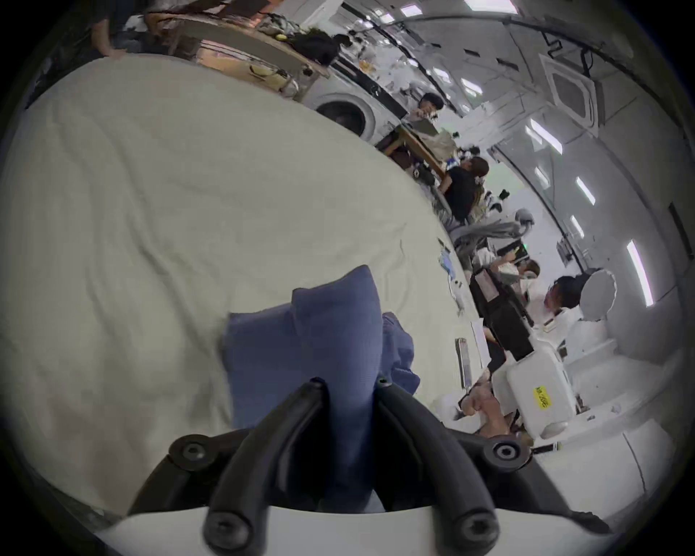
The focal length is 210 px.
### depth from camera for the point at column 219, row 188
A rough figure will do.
10 inches.

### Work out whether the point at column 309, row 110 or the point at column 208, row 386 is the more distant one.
The point at column 309, row 110.

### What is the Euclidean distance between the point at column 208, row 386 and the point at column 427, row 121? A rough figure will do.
80 inches.

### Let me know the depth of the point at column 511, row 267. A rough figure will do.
61 inches.

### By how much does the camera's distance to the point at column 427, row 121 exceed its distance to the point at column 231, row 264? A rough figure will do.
44 inches.

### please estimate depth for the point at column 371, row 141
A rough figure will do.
47 inches.

